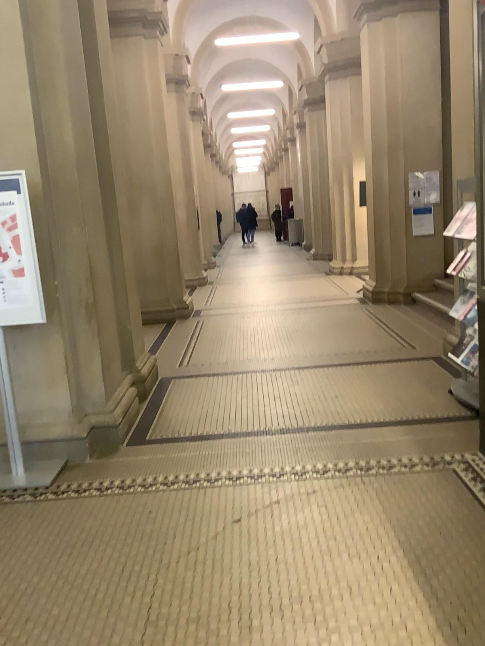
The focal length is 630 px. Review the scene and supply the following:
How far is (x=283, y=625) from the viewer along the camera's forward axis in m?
2.31

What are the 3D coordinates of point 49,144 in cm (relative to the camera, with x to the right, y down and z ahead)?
(-119, -110, 388)

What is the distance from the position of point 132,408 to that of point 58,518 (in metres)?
1.39

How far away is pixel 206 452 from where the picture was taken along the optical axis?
4.04m

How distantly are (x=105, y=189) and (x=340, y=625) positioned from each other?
10.4 feet

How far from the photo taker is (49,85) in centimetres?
390

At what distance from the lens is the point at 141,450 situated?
4192 mm

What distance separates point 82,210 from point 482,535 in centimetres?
300

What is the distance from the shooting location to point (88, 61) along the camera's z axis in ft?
13.8

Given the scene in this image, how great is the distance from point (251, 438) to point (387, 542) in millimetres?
1600

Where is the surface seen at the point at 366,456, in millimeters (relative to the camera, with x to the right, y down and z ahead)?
(749, 803, 3788)

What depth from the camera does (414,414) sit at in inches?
173

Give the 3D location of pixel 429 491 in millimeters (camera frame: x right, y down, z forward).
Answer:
(966, 874, 3253)

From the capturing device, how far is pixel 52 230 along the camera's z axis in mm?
3945

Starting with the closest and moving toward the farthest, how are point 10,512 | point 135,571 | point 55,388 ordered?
point 135,571 → point 10,512 → point 55,388

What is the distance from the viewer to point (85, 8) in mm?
4228

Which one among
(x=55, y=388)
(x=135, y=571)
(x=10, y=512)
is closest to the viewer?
(x=135, y=571)

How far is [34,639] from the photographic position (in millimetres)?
2327

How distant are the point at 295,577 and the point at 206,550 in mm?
468

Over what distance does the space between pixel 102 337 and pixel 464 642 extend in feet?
9.86

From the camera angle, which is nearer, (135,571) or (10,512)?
(135,571)

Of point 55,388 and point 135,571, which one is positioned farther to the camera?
point 55,388
